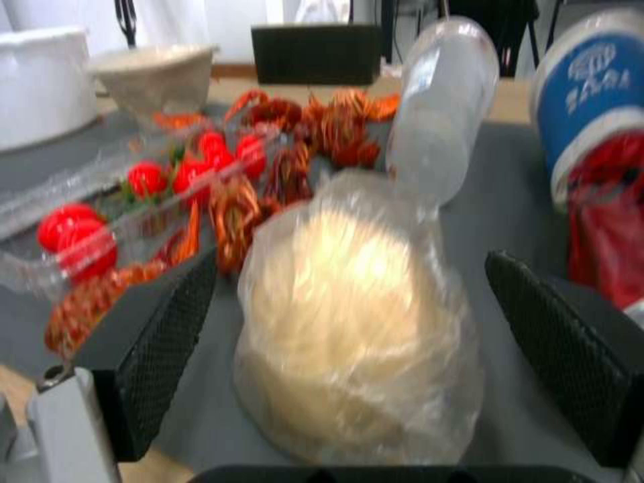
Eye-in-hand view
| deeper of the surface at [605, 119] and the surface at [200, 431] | The surface at [605, 119] |
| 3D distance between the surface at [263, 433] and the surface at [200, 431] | 0.026 m |
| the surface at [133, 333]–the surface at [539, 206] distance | 0.263 m |
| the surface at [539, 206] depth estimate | 0.239 m |
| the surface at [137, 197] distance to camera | 0.240 m |
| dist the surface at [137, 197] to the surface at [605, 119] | 0.318 m |
